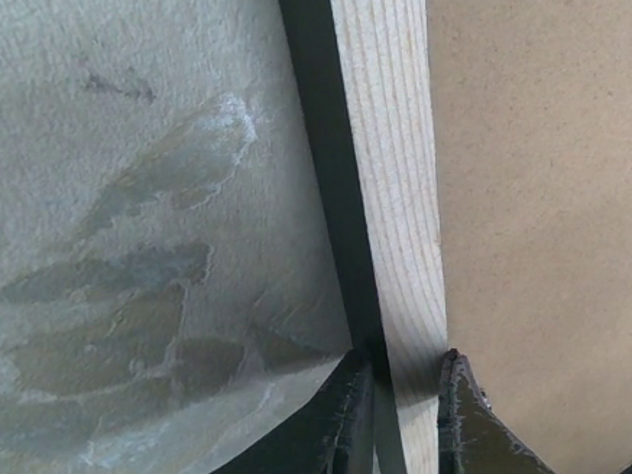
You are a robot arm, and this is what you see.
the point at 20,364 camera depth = 118 millimetres.
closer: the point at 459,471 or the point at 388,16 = The point at 459,471.
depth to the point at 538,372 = 193 millimetres.
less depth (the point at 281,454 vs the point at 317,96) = The point at 281,454.
